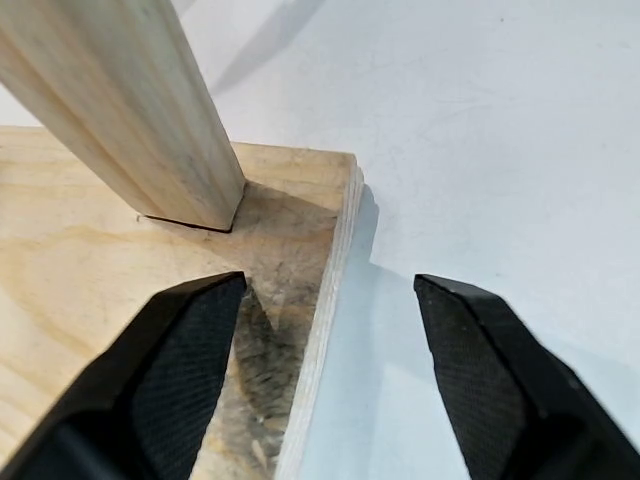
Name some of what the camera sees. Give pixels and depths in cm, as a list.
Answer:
- pale square wooden leg (140, 109): 6.9 cm
- flat plywood seat board (91, 291): 11.2 cm

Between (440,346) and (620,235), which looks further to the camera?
(620,235)

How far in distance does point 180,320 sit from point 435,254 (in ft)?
0.321

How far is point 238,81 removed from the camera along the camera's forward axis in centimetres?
18.3

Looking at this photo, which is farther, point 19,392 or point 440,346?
point 19,392

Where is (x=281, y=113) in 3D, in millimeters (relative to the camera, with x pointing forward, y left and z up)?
(170, 25, 83)

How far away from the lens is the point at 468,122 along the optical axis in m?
0.142

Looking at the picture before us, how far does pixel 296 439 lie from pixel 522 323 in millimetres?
72

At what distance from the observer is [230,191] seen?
108 millimetres

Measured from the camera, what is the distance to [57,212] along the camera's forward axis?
0.420ft

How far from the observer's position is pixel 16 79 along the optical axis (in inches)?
2.63

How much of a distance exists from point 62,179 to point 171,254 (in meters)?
0.071

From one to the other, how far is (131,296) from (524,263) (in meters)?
0.147

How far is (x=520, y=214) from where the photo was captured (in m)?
0.124

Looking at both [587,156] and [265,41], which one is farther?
[265,41]

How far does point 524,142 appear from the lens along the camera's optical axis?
0.438 feet

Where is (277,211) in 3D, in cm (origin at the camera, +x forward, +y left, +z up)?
(11.0, 1.8, 1.8)

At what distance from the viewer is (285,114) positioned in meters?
0.169
